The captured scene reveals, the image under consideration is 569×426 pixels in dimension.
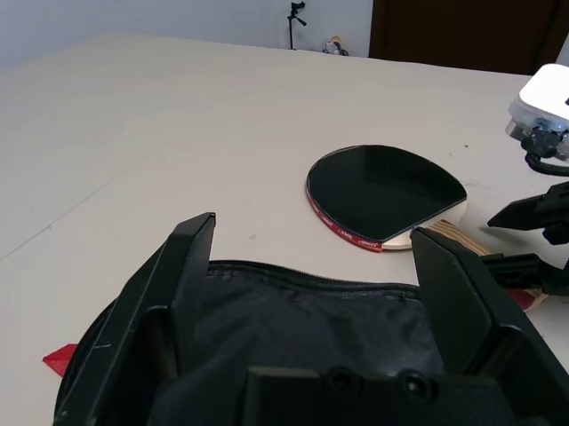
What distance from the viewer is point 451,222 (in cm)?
34.6

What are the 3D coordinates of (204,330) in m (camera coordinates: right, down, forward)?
(-0.062, 0.090, 0.271)

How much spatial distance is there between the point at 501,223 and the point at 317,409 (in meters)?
0.340

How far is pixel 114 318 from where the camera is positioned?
0.075 m

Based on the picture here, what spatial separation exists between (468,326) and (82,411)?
85 millimetres

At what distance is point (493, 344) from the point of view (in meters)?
0.081

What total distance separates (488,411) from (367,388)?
0.019 m

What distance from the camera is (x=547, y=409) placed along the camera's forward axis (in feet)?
0.228

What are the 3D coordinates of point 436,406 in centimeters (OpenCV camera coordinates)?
(2.5, 3.1, 5.7)

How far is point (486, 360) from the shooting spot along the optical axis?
84 mm

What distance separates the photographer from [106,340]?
69 millimetres

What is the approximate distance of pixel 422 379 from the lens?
0.060 meters

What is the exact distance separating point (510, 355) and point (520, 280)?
227 millimetres

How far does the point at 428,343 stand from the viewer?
247 millimetres

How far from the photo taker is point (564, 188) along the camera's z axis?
0.898 feet

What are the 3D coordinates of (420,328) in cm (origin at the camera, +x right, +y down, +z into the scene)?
(9.9, 8.4, 25.6)
